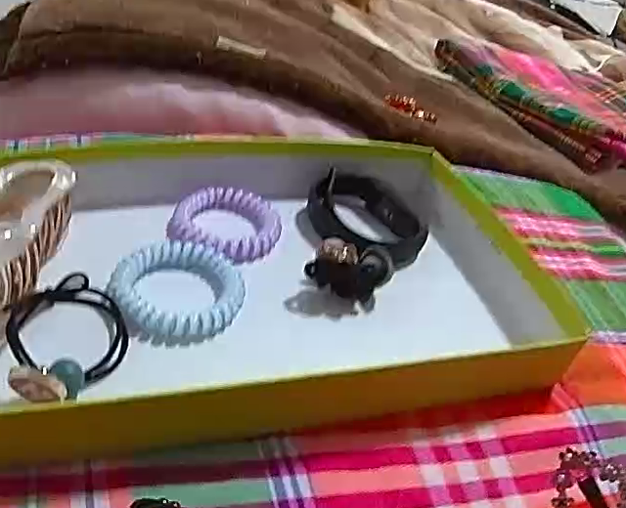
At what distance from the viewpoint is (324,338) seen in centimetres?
24.3

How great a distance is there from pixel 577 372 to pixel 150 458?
205 millimetres

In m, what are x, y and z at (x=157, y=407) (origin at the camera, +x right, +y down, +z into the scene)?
(-0.045, 0.045, 0.167)

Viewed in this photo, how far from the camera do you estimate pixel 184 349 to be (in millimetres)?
221

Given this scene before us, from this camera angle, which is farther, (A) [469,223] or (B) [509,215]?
(B) [509,215]

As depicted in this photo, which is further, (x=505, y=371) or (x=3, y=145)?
(x=3, y=145)

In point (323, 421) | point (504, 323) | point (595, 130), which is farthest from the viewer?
point (595, 130)

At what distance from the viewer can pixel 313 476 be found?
190 millimetres

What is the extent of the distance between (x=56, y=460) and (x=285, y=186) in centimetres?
19.5

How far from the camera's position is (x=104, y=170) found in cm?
27.7

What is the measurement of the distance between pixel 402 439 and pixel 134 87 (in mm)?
352

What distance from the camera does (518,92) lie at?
0.704 meters

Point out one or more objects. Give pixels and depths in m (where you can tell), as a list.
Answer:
- black hair tie (67, 326)
- rhinestone hair clip (591, 491)
- blue coil tie (175, 289)
- yellow-green tray (227, 403): 0.178 m
- small black clip (341, 269): 0.256 m
- black band (368, 222)

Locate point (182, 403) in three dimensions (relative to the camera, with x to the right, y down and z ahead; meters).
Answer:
(-0.038, 0.044, 0.170)

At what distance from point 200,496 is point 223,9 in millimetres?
478

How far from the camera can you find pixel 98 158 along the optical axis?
0.274 metres

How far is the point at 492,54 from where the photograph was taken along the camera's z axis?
80.3 cm

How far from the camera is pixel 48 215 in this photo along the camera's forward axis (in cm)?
22.2
